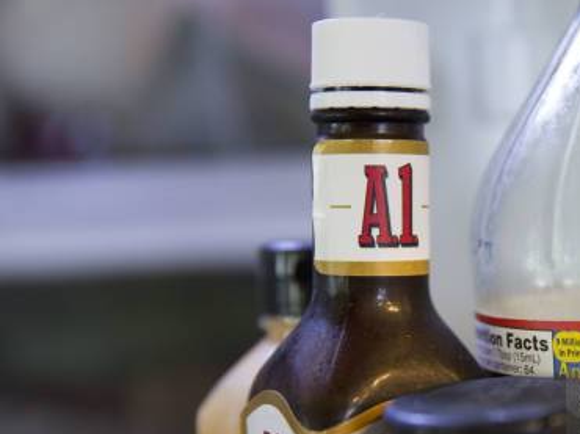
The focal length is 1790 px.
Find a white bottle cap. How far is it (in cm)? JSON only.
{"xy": [370, 65], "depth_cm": 46.5}
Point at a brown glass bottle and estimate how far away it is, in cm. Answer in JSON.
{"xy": [353, 315], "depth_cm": 47.5}
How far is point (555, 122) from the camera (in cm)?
51.8
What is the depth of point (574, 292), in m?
0.509
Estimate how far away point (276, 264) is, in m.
0.551
